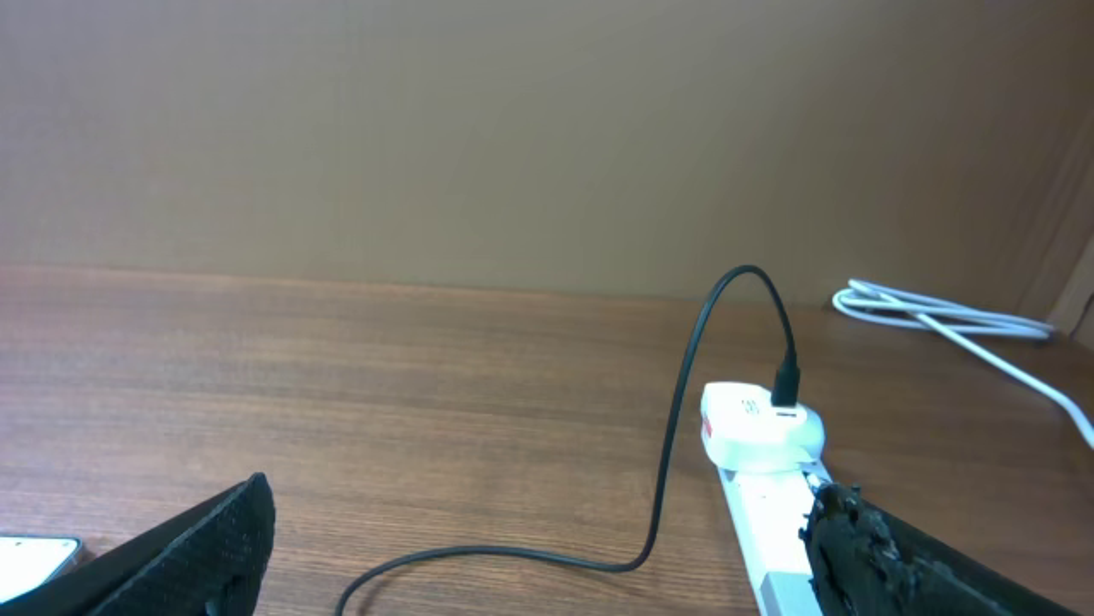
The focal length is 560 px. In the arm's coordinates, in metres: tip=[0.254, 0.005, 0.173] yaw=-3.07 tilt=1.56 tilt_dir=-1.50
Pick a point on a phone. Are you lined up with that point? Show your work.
Phone: at (36, 556)
Going straight down, the gripper lands: below the image
Gap right in the image ≈ -0.257 m
Gap up in the image ≈ 0.133 m
Image right, in the arm's axes = (cos(yaw), sin(yaw)) = (cos(-3.07), sin(-3.07)) = (-0.997, -0.072)
Image up, in the arm's axes = (-sin(yaw), cos(yaw)) = (0.072, -0.997)
Move = gap right × image right + gap up × image up = -0.257 × (-0.997, -0.072) + 0.133 × (0.072, -0.997) = (0.266, -0.114) m
Goal = tip + move = (0.254, 0.005) + (0.266, -0.114) = (0.520, -0.109) m
Distance to move = √(0.266² + (-0.114)²) = 0.289 m
Lined up (within 0.02 m)? 0.289 ≥ 0.02, so no
